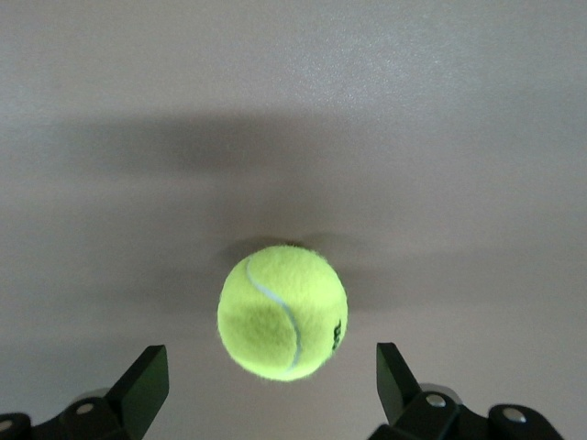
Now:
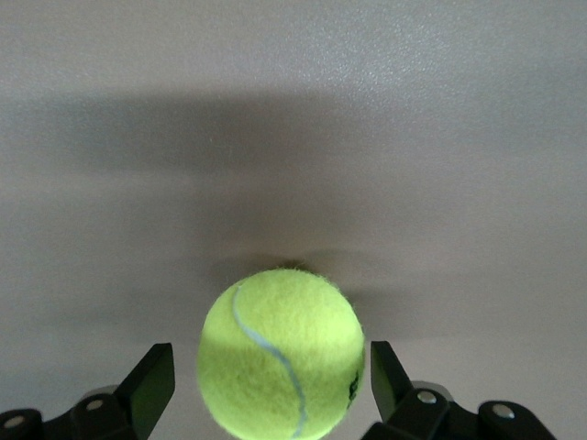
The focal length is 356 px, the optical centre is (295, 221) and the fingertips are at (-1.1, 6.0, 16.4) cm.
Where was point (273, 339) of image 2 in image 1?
[277, 291]
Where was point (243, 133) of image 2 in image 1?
[252, 141]
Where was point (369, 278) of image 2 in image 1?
[359, 256]
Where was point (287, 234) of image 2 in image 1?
[287, 220]
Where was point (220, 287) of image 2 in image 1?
[234, 261]
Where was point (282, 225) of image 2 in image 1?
[282, 213]
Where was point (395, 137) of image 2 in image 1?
[372, 144]
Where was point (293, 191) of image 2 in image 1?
[292, 186]
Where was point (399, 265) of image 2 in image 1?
[389, 246]
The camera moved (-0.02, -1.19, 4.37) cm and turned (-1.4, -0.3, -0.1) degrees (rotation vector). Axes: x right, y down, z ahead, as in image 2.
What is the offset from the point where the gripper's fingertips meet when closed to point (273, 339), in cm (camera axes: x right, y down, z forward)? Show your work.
In image 1: (277, 291)
Lens distortion: small
Without the rotation = (277, 291) rotated by (1.4, 0.3, 0.1) degrees = (279, 282)
Disparity in y = 282 - 339 = -57 px
Pixels from centre = 282 - 221 = 61 px
Depth = (focal length * move down - pixels from centre * move ahead) / disparity = (356 * (-1.19) - 61 * 4.37) / (-57) = (-423.64 - 266.57) / (-57) = -690.21 / (-57) = 12.1 cm
Right of the camera = (x - centre x) * depth / focal length = (273 - 295) * 12.1 / 356 = -0.7 cm
Down from the camera = (y - centre y) * depth / focal length = (339 - 221) * 12.1 / 356 = 4.0 cm
From the fingertips = (right, down, depth) - fingertips = (-0.7, 4.0, 12.1) - (-1.1, 6.0, 16.4) = (0.4, -2.0, -4.3) cm
Would the fingertips close on that exact spot? no
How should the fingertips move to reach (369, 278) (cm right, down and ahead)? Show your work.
In image 1: (359, 256)
Lens distortion: small
Without the rotation = (359, 256) rotated by (1.4, 0.3, 0.1) degrees = (361, 247)
Disparity in y = 247 - 278 = -31 px
Pixels from centre = 247 - 221 = 26 px
Depth = (focal length * move down - pixels from centre * move ahead) / disparity = (356 * (-1.19) - 26 * 4.37) / (-31) = (-423.64 - 113.62) / (-31) = -537.26 / (-31) = 17.3 cm
Right of the camera = (x - centre x) * depth / focal length = (369 - 295) * 17.3 / 356 = 3.6 cm
Down from the camera = (y - centre y) * depth / focal length = (278 - 221) * 17.3 / 356 = 2.8 cm
From the fingertips = (right, down, depth) - fingertips = (3.6, 2.8, 17.3) - (-1.1, 6.0, 16.4) = (4.7, -3.2, 0.9) cm
Would the fingertips close on that exact spot? no
